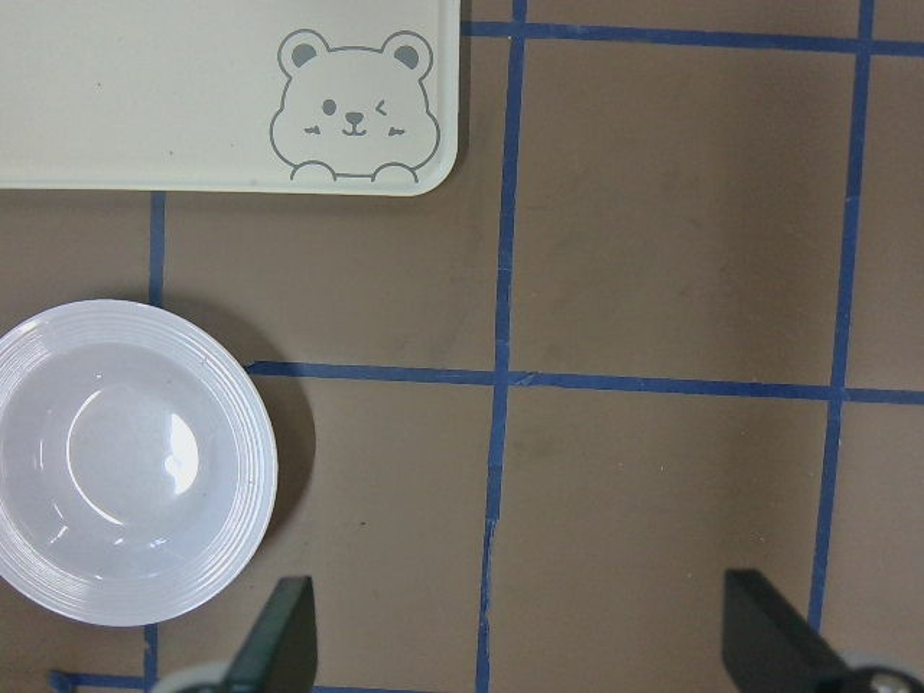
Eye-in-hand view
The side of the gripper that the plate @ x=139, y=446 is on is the left.
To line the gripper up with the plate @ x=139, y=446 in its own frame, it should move 24.6 cm left and 4.3 cm down.
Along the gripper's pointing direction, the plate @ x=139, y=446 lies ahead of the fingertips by 31.5 cm.
